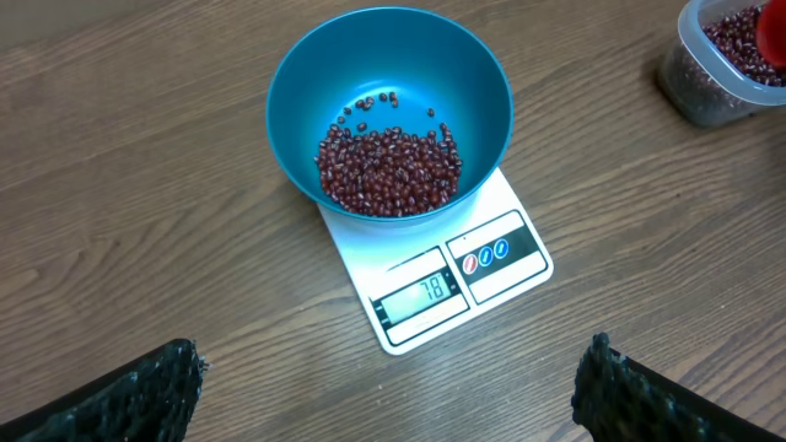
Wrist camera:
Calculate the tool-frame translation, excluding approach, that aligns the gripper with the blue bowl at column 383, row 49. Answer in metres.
left: 0.009 metres, up: 0.056 metres
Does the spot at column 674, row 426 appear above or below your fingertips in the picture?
below
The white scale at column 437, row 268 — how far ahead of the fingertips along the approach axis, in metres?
0.199 metres
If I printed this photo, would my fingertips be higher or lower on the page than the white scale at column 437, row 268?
lower
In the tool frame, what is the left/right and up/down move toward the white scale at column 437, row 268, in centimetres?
right: 3.5 centimetres, down: 10.1 centimetres
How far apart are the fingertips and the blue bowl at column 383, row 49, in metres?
0.286 metres
